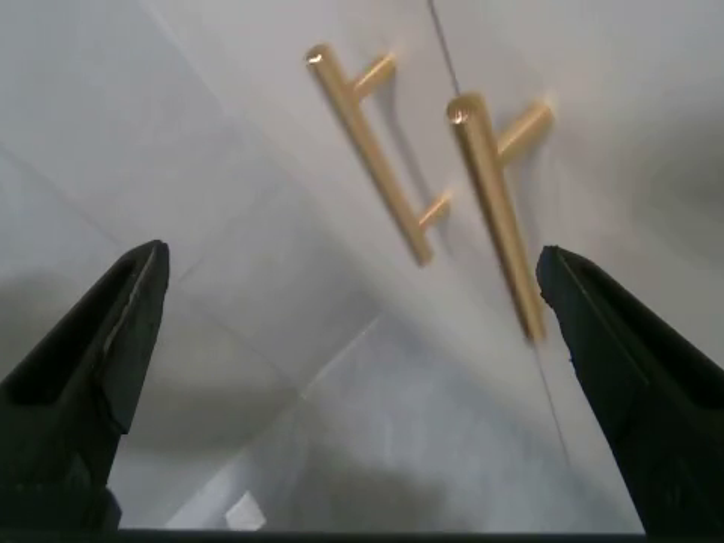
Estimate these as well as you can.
I want to know how far the spot at pixel [9, 113] is from the camera. Tell me briefly.
49.0 cm, roughly.
Is the spot at pixel [199, 109] less than 80 cm from the camera?
Yes
So how far away from us is the spot at pixel [331, 326] in this picture? Tell me briefly.
Roughly 93.3 cm from the viewpoint.
Give me the range from the camera to the spot at pixel [468, 236]. Tell me briefly.
33.1 cm.
I'm trying to figure out how much farther back the spot at pixel [127, 460] is than the spot at pixel [36, 46]. Any idea? Tell me briefly.
38.2 cm.
What's the camera's distance to the spot at pixel [181, 317]? Tell me briefly.
The depth is 74.1 cm.
distance the spot at pixel [36, 46] and the spot at pixel [331, 326]
Tell me briefly.
Close to 63.1 cm.
